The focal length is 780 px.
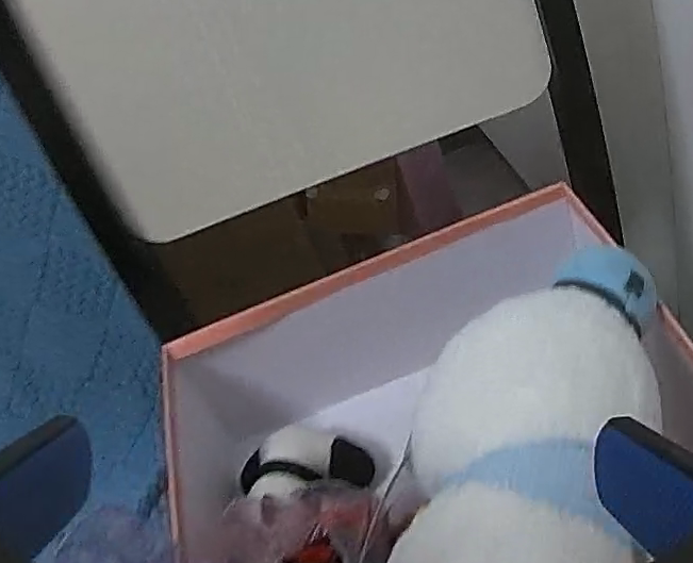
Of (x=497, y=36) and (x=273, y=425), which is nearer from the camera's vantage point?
(x=497, y=36)

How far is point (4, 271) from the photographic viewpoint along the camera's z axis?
55.1 cm

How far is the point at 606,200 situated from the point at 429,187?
1.973ft

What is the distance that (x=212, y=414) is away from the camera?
21.41 inches

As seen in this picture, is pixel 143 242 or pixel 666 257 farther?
pixel 666 257

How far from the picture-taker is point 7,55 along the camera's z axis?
1.351 ft

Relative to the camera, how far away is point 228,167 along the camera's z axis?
473mm

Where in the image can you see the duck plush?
[532, 418]

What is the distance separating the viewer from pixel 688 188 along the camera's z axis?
588mm

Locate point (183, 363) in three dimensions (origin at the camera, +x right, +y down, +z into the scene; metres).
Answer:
(-0.109, 0.055, 0.522)

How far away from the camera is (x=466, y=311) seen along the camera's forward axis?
1.797 feet

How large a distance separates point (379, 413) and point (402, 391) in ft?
0.078

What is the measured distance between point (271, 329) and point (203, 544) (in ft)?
0.504

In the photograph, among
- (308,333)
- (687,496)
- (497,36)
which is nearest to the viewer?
(687,496)

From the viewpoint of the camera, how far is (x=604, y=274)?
393 millimetres

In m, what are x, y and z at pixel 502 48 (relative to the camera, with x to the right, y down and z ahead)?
(0.094, -0.139, 0.452)

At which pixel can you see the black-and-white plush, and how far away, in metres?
[304,459], 0.502 metres

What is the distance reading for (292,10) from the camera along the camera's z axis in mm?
423
